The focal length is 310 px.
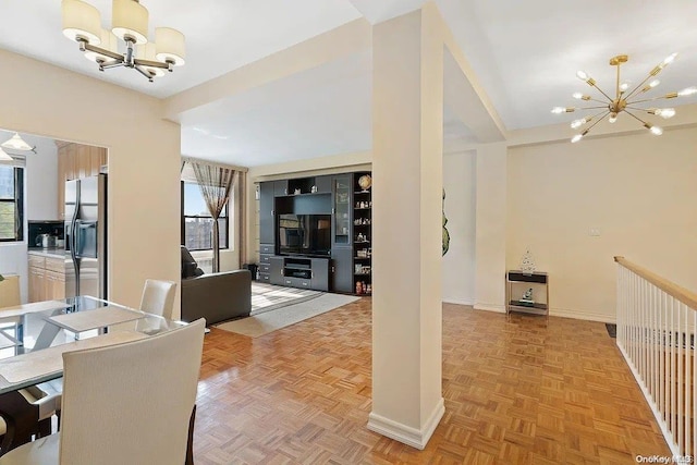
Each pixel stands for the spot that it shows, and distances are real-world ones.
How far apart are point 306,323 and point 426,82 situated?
3.24 m

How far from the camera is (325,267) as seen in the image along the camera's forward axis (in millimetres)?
6168

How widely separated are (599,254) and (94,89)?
6256 mm

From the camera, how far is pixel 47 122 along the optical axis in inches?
108

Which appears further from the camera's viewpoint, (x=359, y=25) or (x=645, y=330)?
(x=645, y=330)

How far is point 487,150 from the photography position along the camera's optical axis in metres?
4.76

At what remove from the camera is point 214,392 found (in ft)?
7.90

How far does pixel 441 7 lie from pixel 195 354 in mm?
2357

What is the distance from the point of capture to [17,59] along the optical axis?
258 cm

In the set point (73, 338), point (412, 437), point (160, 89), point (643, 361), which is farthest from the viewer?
point (160, 89)

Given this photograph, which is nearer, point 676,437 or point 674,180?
point 676,437

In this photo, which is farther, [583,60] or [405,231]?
[583,60]

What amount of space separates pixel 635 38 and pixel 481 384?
2.90m

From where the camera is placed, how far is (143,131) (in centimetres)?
338

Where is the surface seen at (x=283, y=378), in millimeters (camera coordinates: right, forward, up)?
(-542, 2623, -1220)

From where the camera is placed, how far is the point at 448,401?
7.49 ft

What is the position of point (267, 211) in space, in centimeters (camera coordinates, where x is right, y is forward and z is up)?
(-183, 706, 47)

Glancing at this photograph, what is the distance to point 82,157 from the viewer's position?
4090mm

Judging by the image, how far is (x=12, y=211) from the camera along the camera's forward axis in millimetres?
4633

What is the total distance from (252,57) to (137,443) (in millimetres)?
2709

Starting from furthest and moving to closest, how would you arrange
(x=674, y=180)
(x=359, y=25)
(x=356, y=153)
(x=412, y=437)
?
1. (x=356, y=153)
2. (x=674, y=180)
3. (x=359, y=25)
4. (x=412, y=437)

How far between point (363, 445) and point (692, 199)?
4864 millimetres

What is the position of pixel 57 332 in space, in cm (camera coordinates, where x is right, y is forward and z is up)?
(-146, 157, -50)
